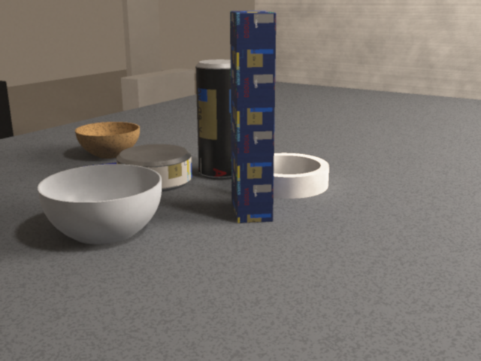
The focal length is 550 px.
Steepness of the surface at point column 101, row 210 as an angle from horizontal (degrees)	86°
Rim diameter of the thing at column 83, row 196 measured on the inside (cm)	10.4 cm
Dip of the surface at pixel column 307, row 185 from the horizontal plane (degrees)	90°
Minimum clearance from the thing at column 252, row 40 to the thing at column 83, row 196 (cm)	6.9 cm
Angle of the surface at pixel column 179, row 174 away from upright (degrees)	0°
